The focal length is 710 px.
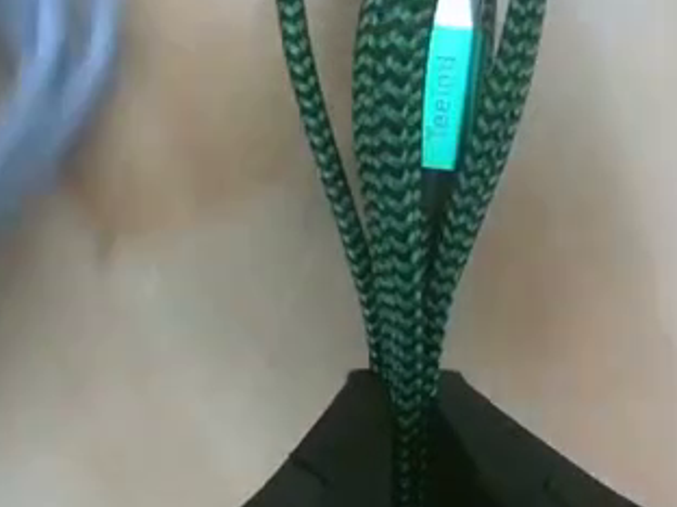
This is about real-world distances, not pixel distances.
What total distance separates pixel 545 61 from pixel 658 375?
61 millimetres

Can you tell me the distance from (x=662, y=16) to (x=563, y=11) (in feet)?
0.055

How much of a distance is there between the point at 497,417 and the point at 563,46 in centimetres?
6.2

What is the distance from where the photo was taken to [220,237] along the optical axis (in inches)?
4.53

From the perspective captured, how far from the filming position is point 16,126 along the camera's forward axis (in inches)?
4.15

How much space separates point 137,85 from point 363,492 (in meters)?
0.072

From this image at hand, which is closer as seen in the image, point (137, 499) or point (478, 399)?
point (478, 399)

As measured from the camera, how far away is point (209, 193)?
0.372 ft

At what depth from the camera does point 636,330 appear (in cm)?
12.7

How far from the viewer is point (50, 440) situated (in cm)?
12.0

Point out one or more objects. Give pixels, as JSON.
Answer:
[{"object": "green cable", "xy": [415, 185]}]

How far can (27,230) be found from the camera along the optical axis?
11.2 centimetres

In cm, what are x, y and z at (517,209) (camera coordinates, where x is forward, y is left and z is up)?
(11.9, -3.0, 0.7)

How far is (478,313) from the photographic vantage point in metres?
0.123

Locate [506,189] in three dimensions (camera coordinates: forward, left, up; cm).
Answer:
(11.8, -2.8, 1.1)

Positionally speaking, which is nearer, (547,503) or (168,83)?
(547,503)

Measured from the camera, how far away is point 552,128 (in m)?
0.116

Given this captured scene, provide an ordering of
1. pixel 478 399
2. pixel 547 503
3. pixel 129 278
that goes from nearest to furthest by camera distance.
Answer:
pixel 547 503 < pixel 478 399 < pixel 129 278
